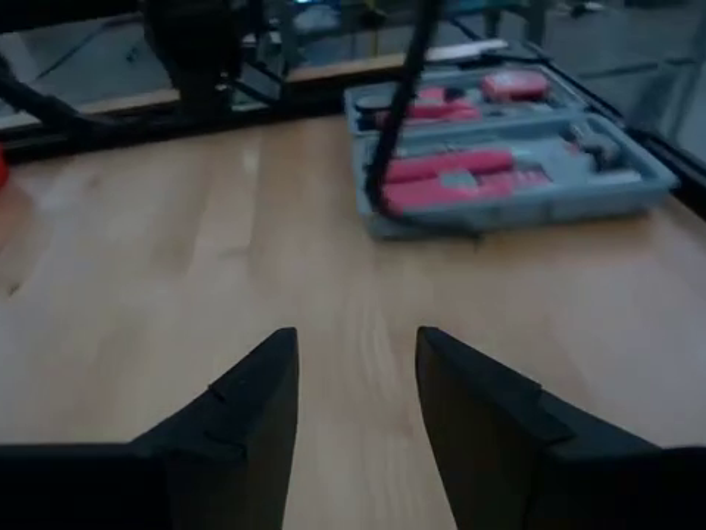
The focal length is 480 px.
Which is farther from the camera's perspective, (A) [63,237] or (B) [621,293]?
(A) [63,237]

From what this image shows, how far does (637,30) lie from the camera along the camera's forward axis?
2.954 meters

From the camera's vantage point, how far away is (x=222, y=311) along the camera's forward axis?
0.295 meters

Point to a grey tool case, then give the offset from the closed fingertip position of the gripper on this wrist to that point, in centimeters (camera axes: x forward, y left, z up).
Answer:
(508,155), offset (26.7, -11.6, 10.2)

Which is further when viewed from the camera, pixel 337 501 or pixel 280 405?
pixel 337 501

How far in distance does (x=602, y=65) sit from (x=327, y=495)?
9.598 ft

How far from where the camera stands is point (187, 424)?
0.062 m

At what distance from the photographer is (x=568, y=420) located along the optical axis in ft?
0.223

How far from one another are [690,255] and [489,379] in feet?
0.931

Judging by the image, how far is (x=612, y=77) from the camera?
2470 mm

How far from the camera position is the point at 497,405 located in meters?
0.071

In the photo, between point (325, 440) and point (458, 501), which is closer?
point (458, 501)

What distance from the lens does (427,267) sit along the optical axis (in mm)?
312

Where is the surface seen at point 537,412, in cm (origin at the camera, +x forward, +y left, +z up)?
(7.0, -2.6, -2.1)

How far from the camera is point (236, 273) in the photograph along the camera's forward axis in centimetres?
32.4

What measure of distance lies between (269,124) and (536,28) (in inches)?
86.71

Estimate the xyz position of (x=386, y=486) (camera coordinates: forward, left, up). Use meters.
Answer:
(0.203, -0.014, -0.093)

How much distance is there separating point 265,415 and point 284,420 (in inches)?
0.69
